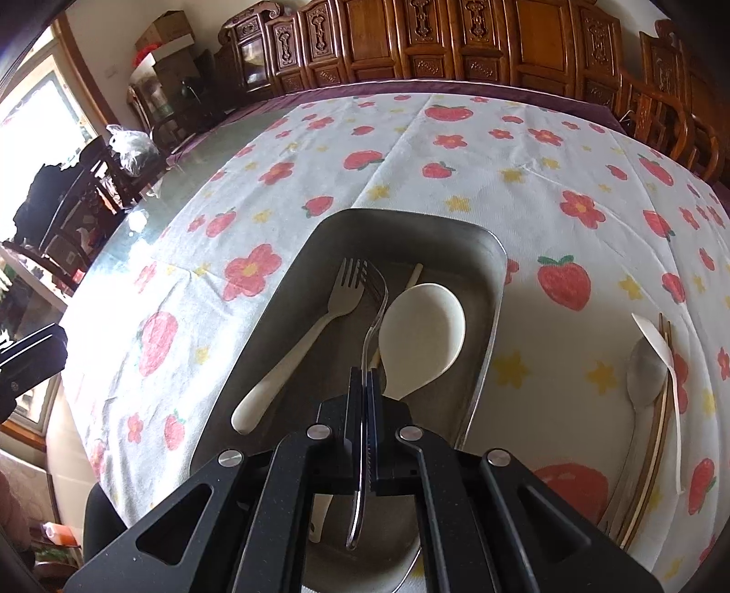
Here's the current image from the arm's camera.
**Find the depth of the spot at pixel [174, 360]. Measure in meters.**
0.223 meters from the camera.

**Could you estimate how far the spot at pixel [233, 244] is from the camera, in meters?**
That's 0.288 meters.

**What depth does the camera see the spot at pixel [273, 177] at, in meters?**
Estimated at 0.350 meters.

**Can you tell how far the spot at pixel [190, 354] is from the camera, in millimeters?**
Roughly 222 millimeters from the viewpoint.

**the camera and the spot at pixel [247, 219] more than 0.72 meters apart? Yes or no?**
No.

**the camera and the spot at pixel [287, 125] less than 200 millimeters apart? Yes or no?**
No.

